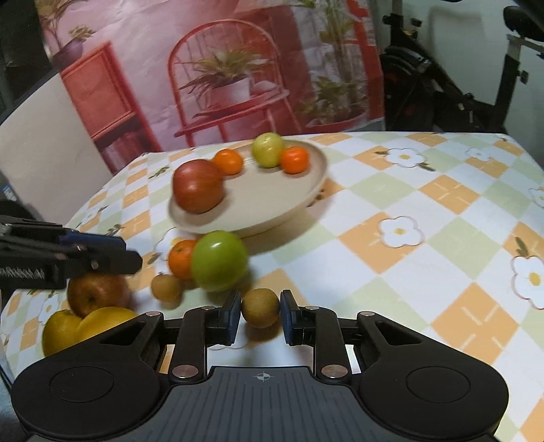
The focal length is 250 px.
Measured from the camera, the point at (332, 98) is 94cm away.
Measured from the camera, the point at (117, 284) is 20cm away.
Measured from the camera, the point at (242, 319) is 18cm away.
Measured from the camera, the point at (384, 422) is 4cm away.
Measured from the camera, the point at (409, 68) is 81cm away.
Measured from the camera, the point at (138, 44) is 58cm away.
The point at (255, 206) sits 28cm from the camera.
